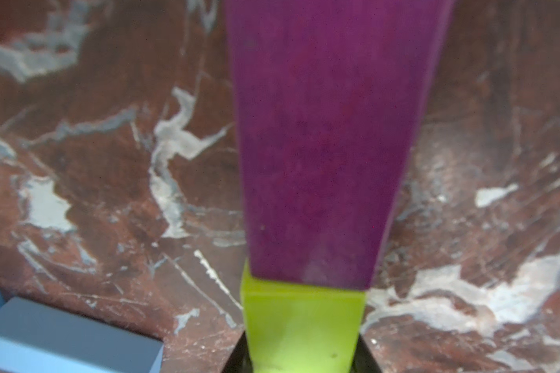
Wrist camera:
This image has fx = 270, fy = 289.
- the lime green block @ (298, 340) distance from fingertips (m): 0.03
